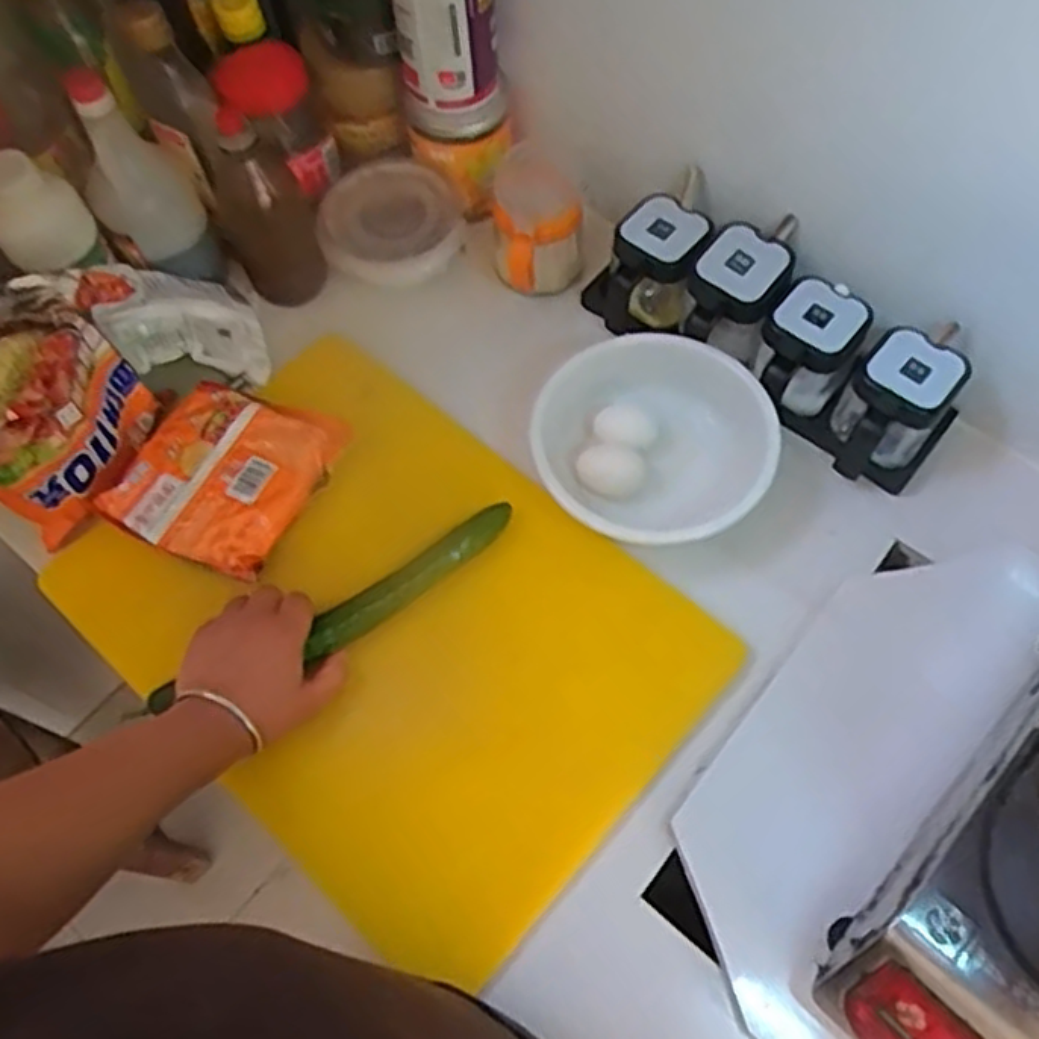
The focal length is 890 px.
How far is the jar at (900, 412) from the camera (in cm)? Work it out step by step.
Endpoints: (952, 325), (844, 476)
Physical size ≈ 15.0 cm
Size in pixels = sqrt((952 - 844)^2 + (476 - 325)^2) = 186 px
Distance = focal length * physical size / size in pixels = 890 * 15.0 / 186 = 71.8 cm
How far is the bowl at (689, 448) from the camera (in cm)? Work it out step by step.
Endpoints: (528, 438), (781, 438)
Physical size ≈ 20.7 cm
Size in pixels = 781 - 528 = 253 px
Distance = focal length * physical size / size in pixels = 890 * 20.7 / 253 = 72.8 cm
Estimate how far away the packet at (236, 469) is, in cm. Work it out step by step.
Endpoints: (271, 403), (164, 550)
Physical size ≈ 14.9 cm
Size in pixels = sqrt((271 - 164)^2 + (550 - 403)^2) = 182 px
Distance = focal length * physical size / size in pixels = 890 * 14.9 / 182 = 72.9 cm
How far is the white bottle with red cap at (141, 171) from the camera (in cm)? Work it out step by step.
Endpoints: (69, 69), (214, 282)
Physical size ≈ 22.1 cm
Size in pixels = sqrt((214 - 69)^2 + (282 - 69)^2) = 258 px
Distance = focal length * physical size / size in pixels = 890 * 22.1 / 258 = 76.2 cm
